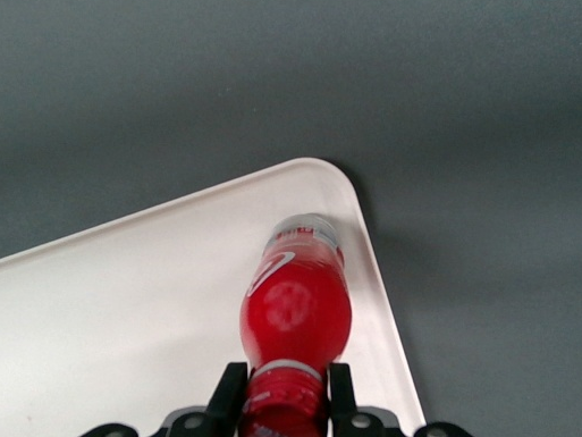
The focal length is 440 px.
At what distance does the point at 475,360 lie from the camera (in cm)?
29.4

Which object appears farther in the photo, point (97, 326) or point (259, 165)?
point (97, 326)

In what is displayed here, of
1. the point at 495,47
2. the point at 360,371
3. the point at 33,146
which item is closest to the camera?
the point at 495,47

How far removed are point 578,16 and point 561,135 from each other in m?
0.072

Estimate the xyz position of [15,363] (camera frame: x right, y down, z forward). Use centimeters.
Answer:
(-21.7, 11.5, 34.6)

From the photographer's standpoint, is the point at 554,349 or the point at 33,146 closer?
the point at 554,349

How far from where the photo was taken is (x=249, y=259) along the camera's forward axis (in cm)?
31.0

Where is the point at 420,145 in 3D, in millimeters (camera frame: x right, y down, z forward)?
(85, -48, 286)

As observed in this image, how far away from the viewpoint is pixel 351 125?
292 mm

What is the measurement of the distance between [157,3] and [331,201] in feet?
0.583

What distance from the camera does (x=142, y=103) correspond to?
0.311 meters

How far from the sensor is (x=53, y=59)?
317 mm

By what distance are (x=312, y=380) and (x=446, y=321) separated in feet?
0.620

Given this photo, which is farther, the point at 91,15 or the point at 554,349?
the point at 91,15

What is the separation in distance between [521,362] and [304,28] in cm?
26.9

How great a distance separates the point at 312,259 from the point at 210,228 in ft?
0.429

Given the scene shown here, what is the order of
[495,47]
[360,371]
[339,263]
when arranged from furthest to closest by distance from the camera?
[360,371]
[495,47]
[339,263]

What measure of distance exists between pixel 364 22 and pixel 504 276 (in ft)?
0.627

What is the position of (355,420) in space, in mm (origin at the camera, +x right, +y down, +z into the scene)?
(16, 50, 106)

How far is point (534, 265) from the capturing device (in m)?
0.282

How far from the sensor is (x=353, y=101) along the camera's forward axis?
290mm

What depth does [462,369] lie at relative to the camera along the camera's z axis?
0.296 m

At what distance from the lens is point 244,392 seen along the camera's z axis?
0.141m
